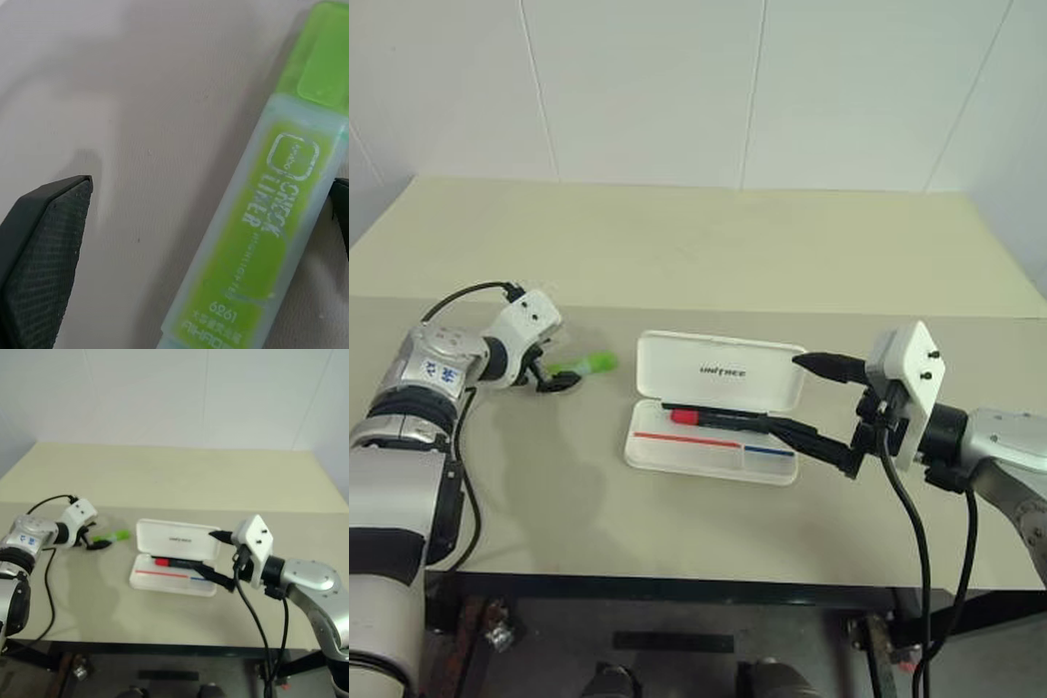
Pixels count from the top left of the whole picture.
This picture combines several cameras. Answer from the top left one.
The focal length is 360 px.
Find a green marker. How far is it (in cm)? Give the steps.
Location: (288, 190)
Opposite edges: (234, 173), (320, 210)
Span in pixels = √((320 - 234)² + (210 - 173)²) = 94 px
Physical span ≈ 2.3 cm
Depth = focal length × physical span / span in pixels = 360 × 2.3 / 94 = 8.8 cm
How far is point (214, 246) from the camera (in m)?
0.089
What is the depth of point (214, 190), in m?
0.110
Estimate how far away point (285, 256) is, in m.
0.084
